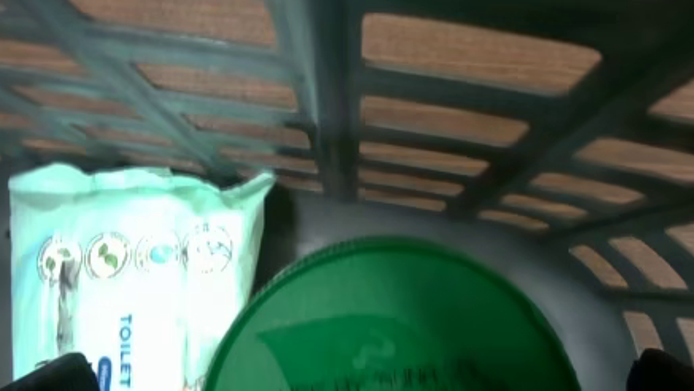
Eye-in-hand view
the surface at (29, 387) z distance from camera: 7.9 cm
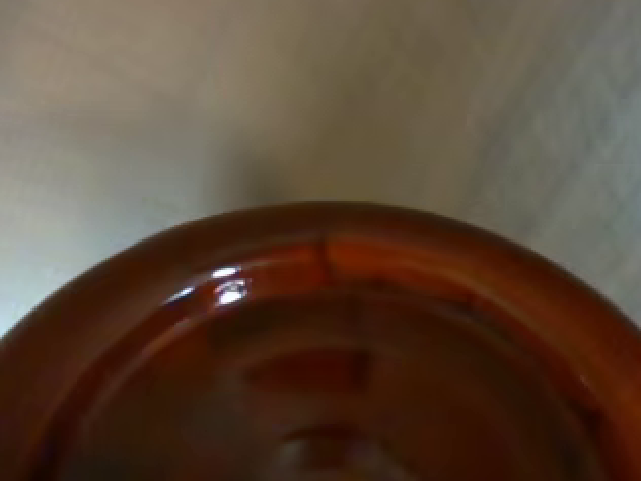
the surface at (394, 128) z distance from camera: 12.0 cm
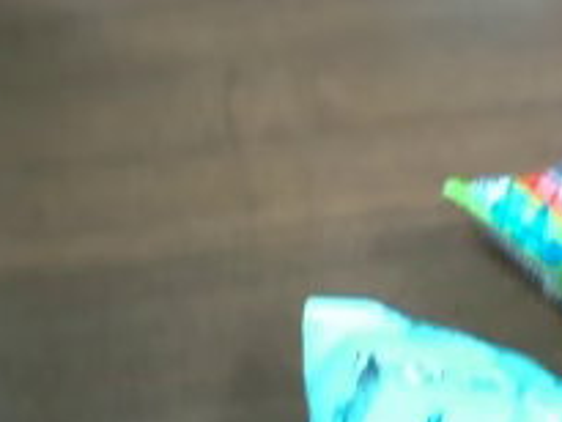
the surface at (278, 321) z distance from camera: 28.4 cm
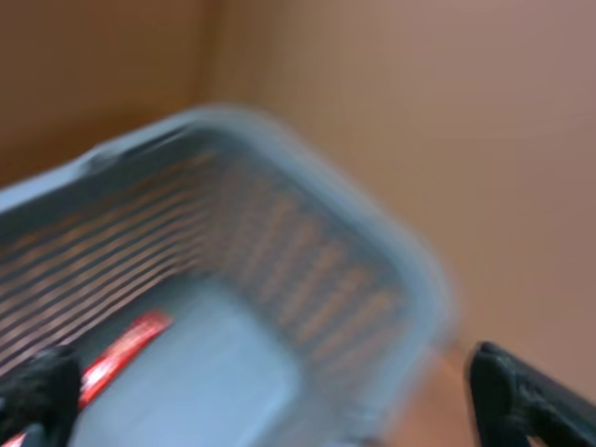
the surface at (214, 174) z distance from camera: 42.9 cm
